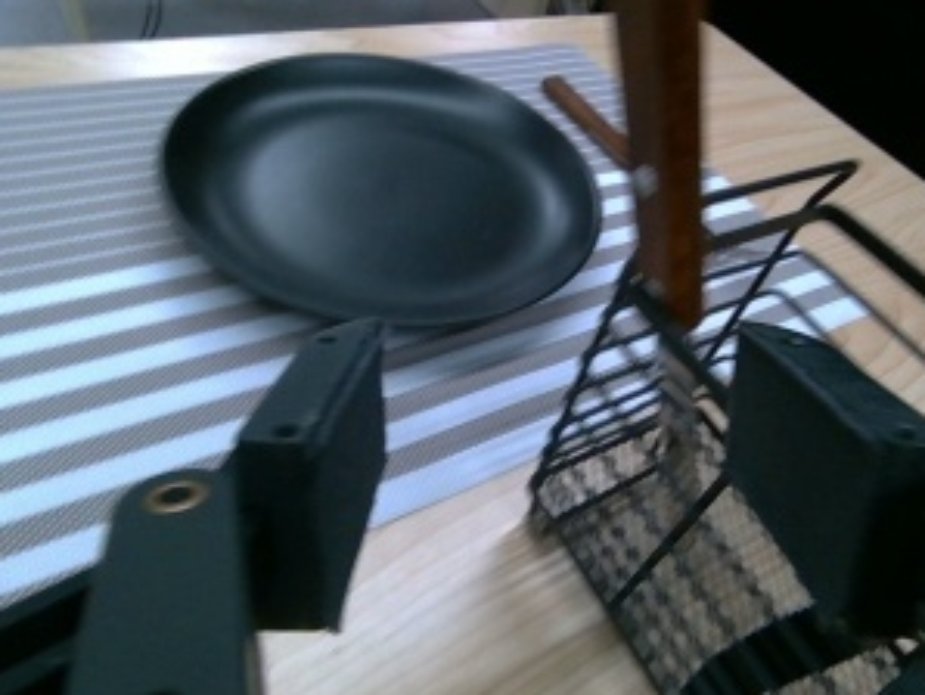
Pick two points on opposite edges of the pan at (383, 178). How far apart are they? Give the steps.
Actual span ≈ 20.5 cm
Edge pixels: (161, 163), (602, 216)
Span in pixels = √((602 − 161)² + (216 − 163)²) = 444 px
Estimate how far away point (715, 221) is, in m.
0.405
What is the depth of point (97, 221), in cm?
30.1
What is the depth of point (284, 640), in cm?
20.5
